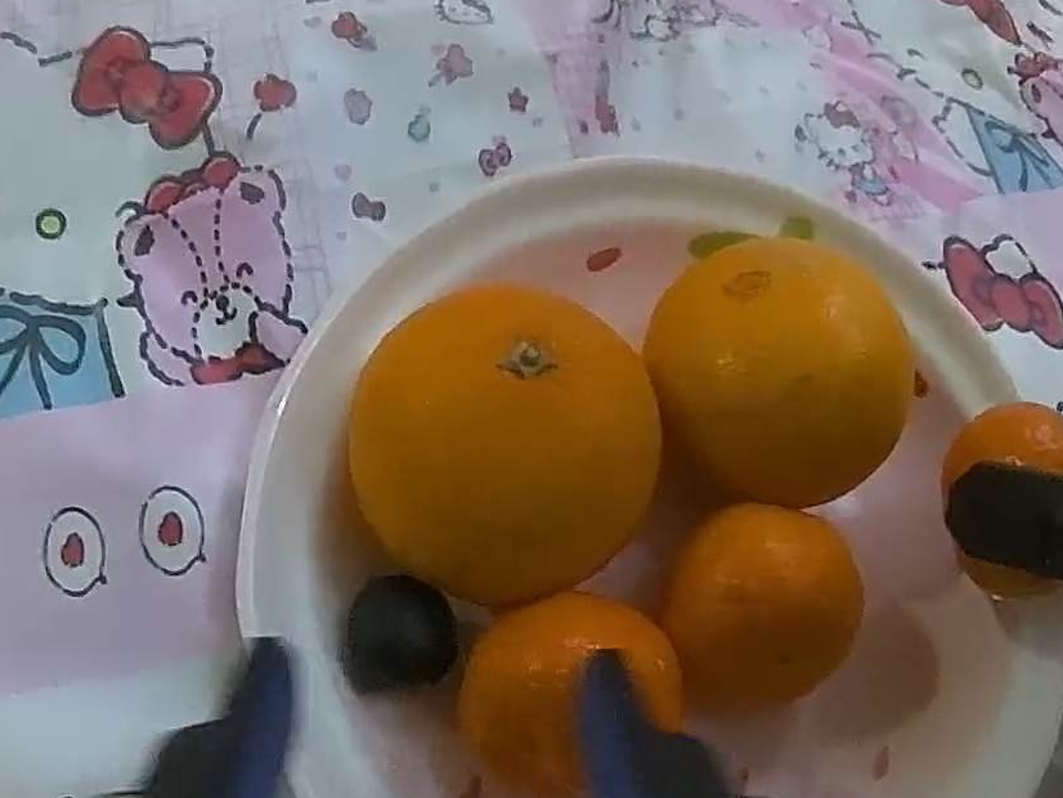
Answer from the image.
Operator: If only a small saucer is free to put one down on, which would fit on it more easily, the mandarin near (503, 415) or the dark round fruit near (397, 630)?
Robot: the dark round fruit
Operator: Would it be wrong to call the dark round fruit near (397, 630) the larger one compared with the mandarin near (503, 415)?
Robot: yes
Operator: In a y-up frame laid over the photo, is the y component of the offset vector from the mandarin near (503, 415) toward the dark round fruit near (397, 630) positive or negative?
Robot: negative
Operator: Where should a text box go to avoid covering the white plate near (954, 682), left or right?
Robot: left
